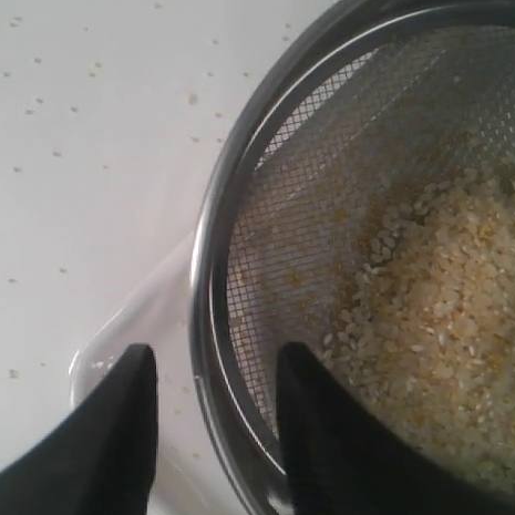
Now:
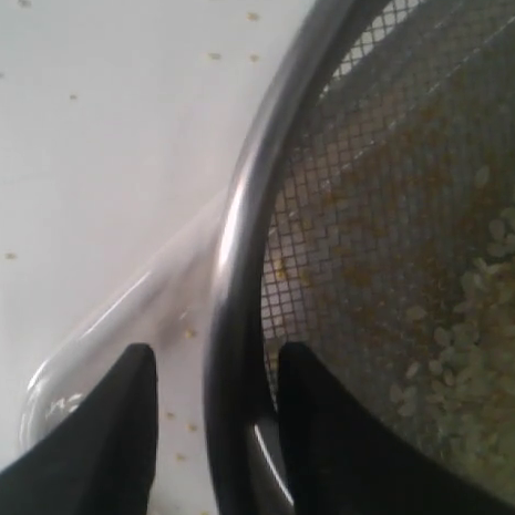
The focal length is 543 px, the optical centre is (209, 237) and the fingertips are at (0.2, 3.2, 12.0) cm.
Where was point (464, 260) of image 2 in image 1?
[359, 265]
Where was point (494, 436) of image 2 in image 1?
[386, 384]
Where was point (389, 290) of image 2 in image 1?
[313, 288]
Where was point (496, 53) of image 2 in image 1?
[372, 134]
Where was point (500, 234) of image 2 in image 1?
[377, 247]
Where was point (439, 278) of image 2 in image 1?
[345, 278]
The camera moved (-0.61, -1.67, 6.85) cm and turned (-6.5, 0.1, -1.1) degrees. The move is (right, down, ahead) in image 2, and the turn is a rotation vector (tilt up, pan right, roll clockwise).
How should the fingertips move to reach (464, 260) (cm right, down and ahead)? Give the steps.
In image 1: (359, 265)
Lens distortion: small
Without the rotation = (359, 265) rotated by (6.5, -0.1, 1.1) degrees = (358, 206)
Shift in x = 358 - 464 = -106 px
Pixels from centre = 358 - 209 = 149 px
Depth = (focal length × move right - pixels from centre × move ahead) / shift = (543 × (-0.61) - 149 × 6.85) / (-106) = (-331.23 - 1020.65) / (-106) = -1351.88 / (-106) = 12.8 cm
Right of the camera = (x - centre x) × depth / focal length = (464 - 209) × 12.8 / 543 = 6.0 cm
Down from the camera = (y - centre y) × depth / focal length = (260 - 237) × 12.8 / 543 = 0.5 cm
Offset = (right, down, depth) - fingertips = (6.0, 0.5, 12.8) - (0.2, 3.2, 12.0) = (5.8, -2.7, 0.8) cm
If I closed now, would that point be between the fingertips? no
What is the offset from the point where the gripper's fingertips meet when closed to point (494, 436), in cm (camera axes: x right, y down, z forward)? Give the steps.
In image 1: (386, 384)
Lens distortion: small
Without the rotation = (386, 384) rotated by (6.5, -0.1, 1.1) degrees = (379, 323)
Shift in x = 379 - 494 = -115 px
Pixels from centre = 379 - 209 = 170 px
Depth = (focal length × move right - pixels from centre × move ahead) / shift = (543 × (-0.61) - 170 × 6.85) / (-115) = (-331.23 - 1164.5) / (-115) = -1495.73 / (-115) = 13.0 cm
Right of the camera = (x - centre x) × depth / focal length = (494 - 209) × 13.0 / 543 = 6.8 cm
Down from the camera = (y - centre y) × depth / focal length = (436 - 237) × 13.0 / 543 = 4.8 cm
Offset = (right, down, depth) - fingertips = (6.8, 4.8, 13.0) - (0.2, 3.2, 12.0) = (6.6, 1.6, 1.0) cm
If I closed now, would that point be between the fingertips? no
